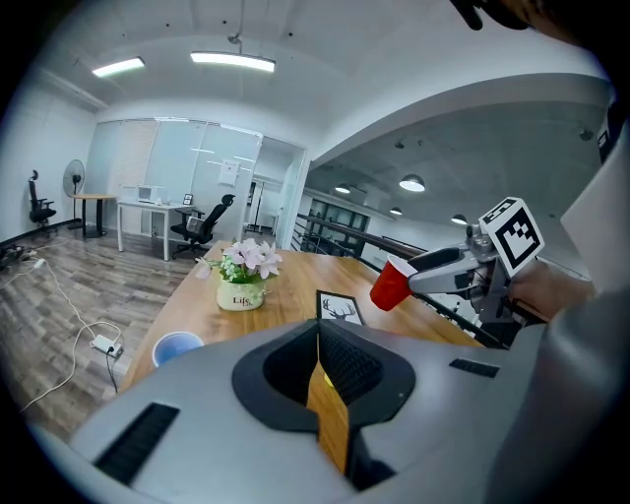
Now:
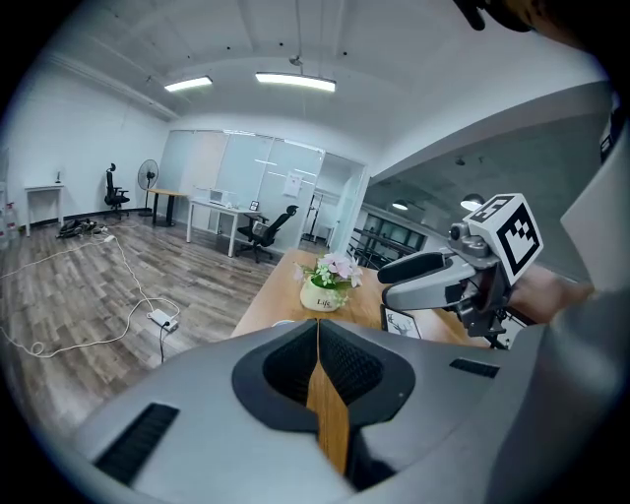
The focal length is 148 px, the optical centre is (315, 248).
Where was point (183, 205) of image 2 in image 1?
[112, 209]
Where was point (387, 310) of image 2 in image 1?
[324, 296]
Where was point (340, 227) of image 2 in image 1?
[284, 214]
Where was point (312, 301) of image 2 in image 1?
[228, 301]
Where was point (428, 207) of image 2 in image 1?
[369, 189]
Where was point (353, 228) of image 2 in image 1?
[297, 214]
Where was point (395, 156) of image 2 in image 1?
[334, 139]
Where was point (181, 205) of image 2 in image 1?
[110, 209]
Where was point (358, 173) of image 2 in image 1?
[299, 158]
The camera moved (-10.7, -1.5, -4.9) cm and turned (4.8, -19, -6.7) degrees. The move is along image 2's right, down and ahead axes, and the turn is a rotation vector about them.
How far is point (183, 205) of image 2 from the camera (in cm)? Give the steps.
In image 1: (112, 209)
Lens distortion: too large to triangulate
Depth ≈ 285.8 cm
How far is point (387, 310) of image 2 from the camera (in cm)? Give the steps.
In image 1: (324, 296)
Lens distortion: too large to triangulate
Depth ≈ 51.9 cm
